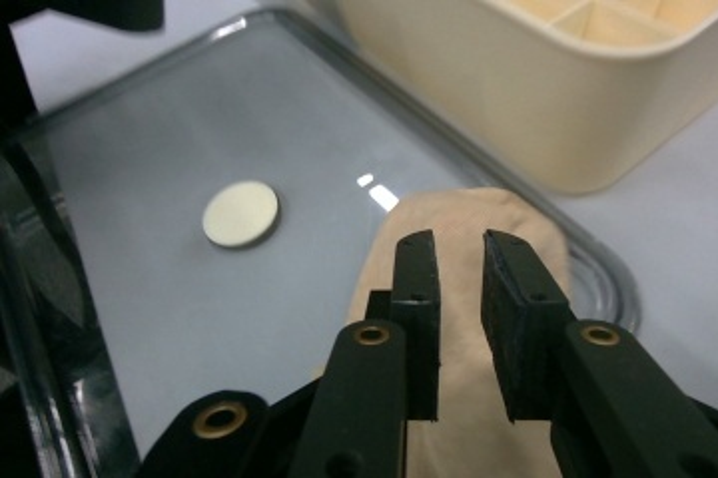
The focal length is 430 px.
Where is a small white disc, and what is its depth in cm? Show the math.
Pixel: (240, 214)
Endpoints: (204, 215), (280, 215)
Span in the image = 280 - 204 = 76 px
Physical span: about 3.6 cm
Distance = focal length * physical span / span in the image = 430 * 3.6 / 76 = 20.4 cm
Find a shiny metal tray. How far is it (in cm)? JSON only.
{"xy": [150, 140], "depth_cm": 23.6}
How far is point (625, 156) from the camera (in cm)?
16.9
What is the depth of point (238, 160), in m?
0.220
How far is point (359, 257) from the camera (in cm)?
18.2
